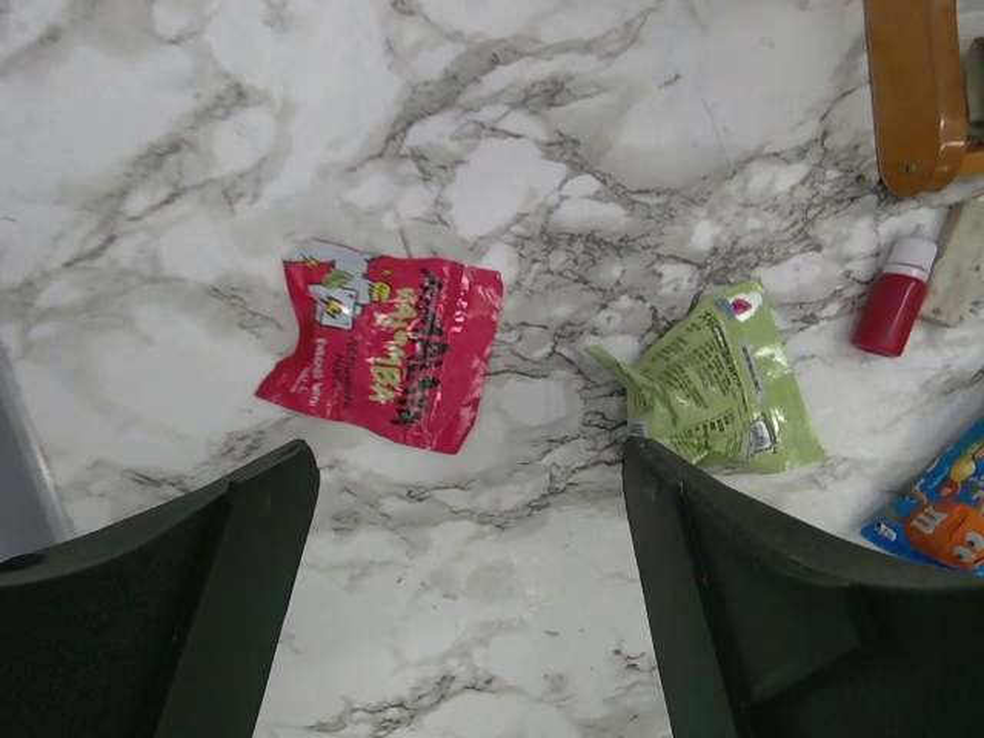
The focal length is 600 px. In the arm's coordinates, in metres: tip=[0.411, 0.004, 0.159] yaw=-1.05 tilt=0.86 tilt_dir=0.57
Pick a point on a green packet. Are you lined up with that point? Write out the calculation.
Green packet: pixel (712, 388)
Spot straight below the gripper: (497, 410)
Error right in the image ≈ 0.095 m
Error up in the image ≈ 0.010 m
Image right, in the arm's axes = (cos(yaw), sin(yaw)) = (cos(-1.05), sin(-1.05)) = (0.498, -0.867)
Image up, in the arm's axes = (-sin(yaw), cos(yaw)) = (0.867, 0.498)
Move = error right × image right + error up × image up = 0.095 × (0.498, -0.867) + 0.010 × (0.867, 0.498) = (0.056, -0.077) m
Target = tip + move = (0.411, 0.004) + (0.056, -0.077) = (0.467, -0.073) m
Distance to move = √(0.056² + (-0.077)²) = 0.095 m
Lined up (within 0.02 m)? 0.095 ≥ 0.02, so no
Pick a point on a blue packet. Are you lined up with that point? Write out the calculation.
Blue packet: pixel (934, 526)
Spot straight below the gripper: (497, 410)
Error right in the image ≈ 0.188 m
Error up in the image ≈ -0.050 m
Image right, in the arm's axes = (cos(yaw), sin(yaw)) = (cos(-1.05), sin(-1.05)) = (0.498, -0.867)
Image up, in the arm's axes = (-sin(yaw), cos(yaw)) = (0.867, 0.498)
Move = error right × image right + error up × image up = 0.188 × (0.498, -0.867) + (-0.050) × (0.867, 0.498) = (0.050, -0.188) m
Target = tip + move = (0.411, 0.004) + (0.050, -0.188) = (0.461, -0.184) m
Distance to move = √(0.050² + (-0.188)²) = 0.195 m
Lined up (within 0.02 m)? 0.195 ≥ 0.02, so no
